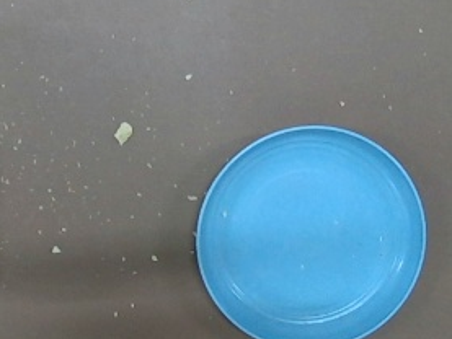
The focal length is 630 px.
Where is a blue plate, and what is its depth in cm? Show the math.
Position in the image: (310, 227)
Opposite edges: (198, 237), (425, 237)
Size in the image = 425 - 198 = 227 px
Physical size ≈ 19.7 cm
Depth = focal length · physical size / size in the image = 630 · 19.7 / 227 = 54.7 cm
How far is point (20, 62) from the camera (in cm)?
55.6
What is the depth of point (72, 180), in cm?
56.7
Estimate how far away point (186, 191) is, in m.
0.567
